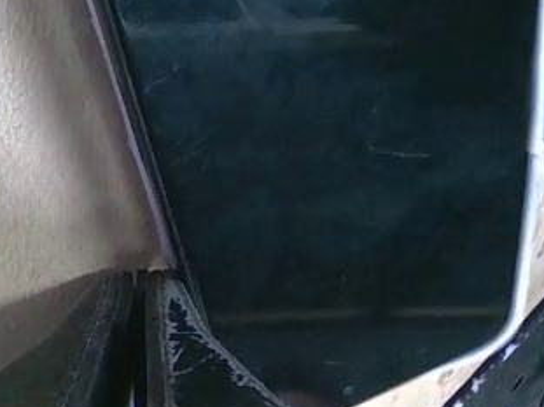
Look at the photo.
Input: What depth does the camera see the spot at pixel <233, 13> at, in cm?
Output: ~11.8 cm
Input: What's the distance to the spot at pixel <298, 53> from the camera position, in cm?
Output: ~12.5 cm
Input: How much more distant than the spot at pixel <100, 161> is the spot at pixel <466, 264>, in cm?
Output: ~3.2 cm
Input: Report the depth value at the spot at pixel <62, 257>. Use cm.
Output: ~13.6 cm
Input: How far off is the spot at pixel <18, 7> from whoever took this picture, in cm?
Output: ~10.8 cm
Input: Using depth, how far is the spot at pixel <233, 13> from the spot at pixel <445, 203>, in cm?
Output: ~6.2 cm
